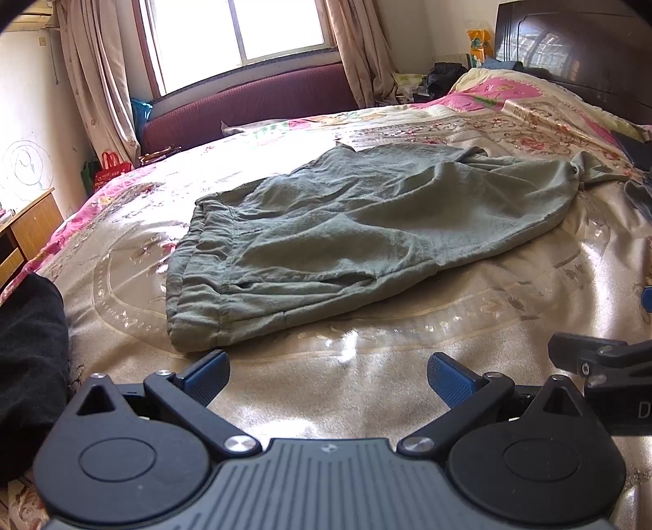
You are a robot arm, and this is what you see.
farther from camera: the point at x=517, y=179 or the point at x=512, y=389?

The point at x=517, y=179

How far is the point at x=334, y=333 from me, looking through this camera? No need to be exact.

~195 mm

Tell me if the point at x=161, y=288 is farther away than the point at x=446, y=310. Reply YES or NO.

YES

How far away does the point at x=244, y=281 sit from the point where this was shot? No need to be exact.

~235 mm

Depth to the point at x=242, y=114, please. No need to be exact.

~1815 mm

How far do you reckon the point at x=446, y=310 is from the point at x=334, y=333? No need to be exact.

~78 mm

